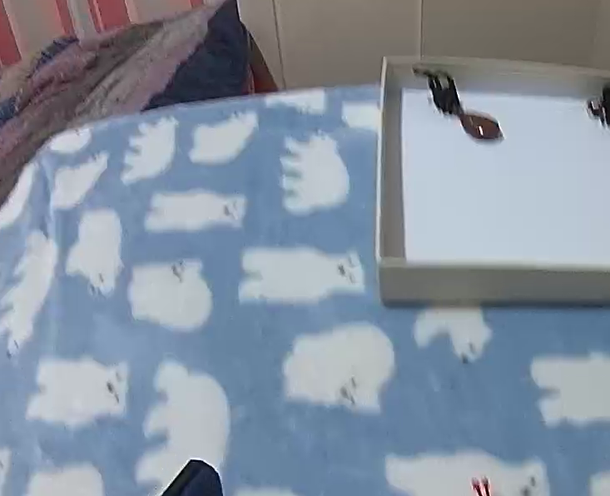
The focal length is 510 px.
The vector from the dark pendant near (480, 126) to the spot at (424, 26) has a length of 30.9 in.
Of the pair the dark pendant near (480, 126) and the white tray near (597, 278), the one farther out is the dark pendant.
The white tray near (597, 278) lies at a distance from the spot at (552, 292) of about 1.1 in.
